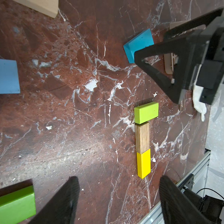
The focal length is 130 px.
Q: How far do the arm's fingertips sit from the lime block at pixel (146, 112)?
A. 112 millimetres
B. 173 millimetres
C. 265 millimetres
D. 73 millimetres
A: B
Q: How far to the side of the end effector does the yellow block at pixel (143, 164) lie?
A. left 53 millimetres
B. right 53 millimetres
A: B
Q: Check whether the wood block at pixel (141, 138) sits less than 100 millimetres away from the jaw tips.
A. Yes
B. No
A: B
